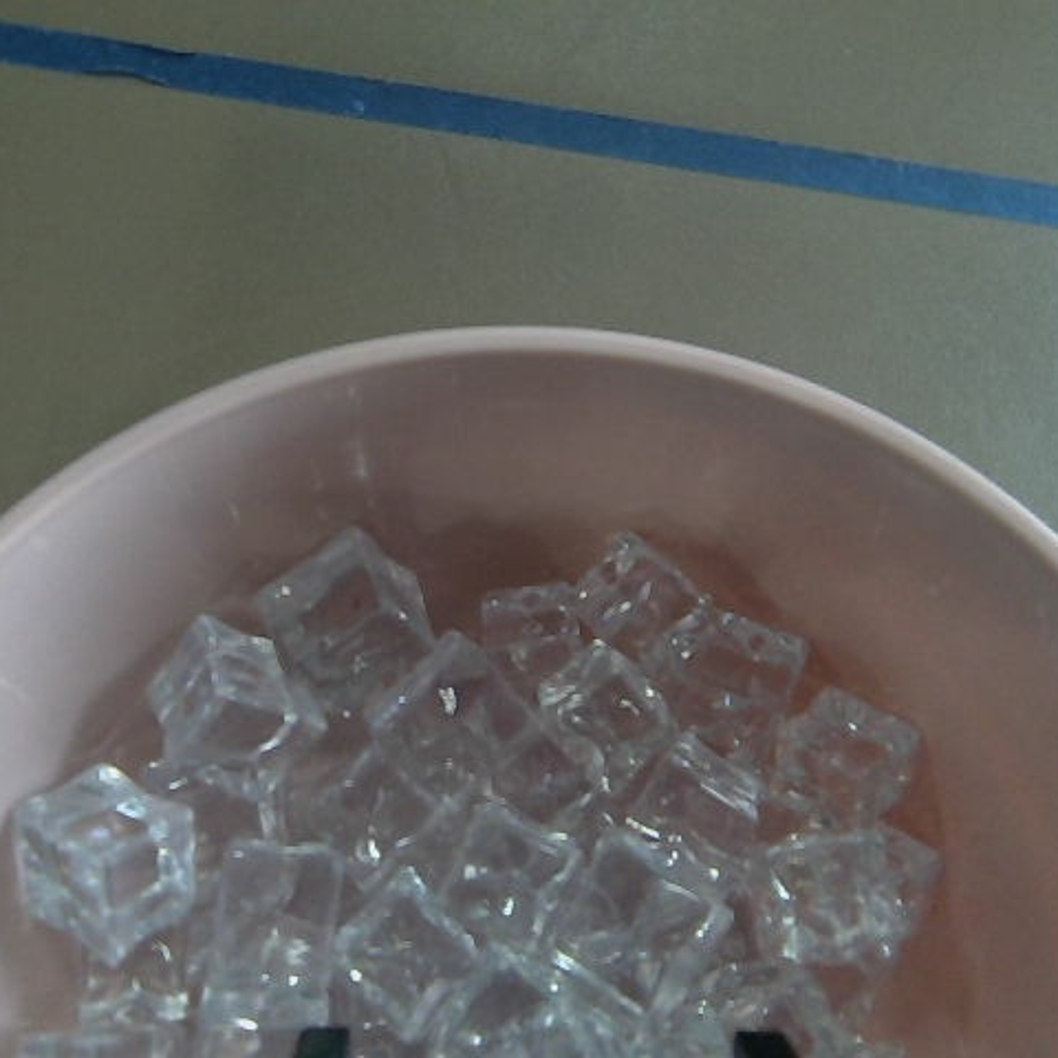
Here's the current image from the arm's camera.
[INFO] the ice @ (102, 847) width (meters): 0.03
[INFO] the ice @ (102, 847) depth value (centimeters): 18
